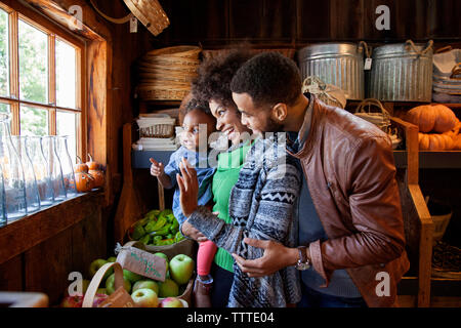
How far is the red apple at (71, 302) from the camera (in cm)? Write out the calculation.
Opposite edges: (61, 302), (82, 302)
Real size ~ 7.7 cm
Size in the image = 82 - 61 = 21 px
Focal length ~ 320 px
Distance from the camera = focal length * real size / size in the image = 320 * 7.7 / 21 = 117.3 cm
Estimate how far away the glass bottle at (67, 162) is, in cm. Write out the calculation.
Opposite edges: (60, 136), (73, 196)
Real size ~ 31.0 cm
Size in the image = sqrt((73 - 60)**2 + (196 - 136)**2) = 61 px
Distance from the camera = focal length * real size / size in the image = 320 * 31.0 / 61 = 162.6 cm
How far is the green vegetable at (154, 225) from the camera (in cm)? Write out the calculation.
Opposite edges: (145, 229), (166, 219)
Real size ~ 16.6 cm
Size in the image = sqrt((166 - 145)**2 + (229 - 219)**2) = 23 px
Distance from the camera = focal length * real size / size in the image = 320 * 16.6 / 23 = 231.0 cm
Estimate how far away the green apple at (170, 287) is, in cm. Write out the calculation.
Opposite edges: (158, 288), (179, 287)
Real size ~ 10.0 cm
Size in the image = sqrt((179 - 158)**2 + (288 - 287)**2) = 21 px
Distance from the camera = focal length * real size / size in the image = 320 * 10.0 / 21 = 152.4 cm
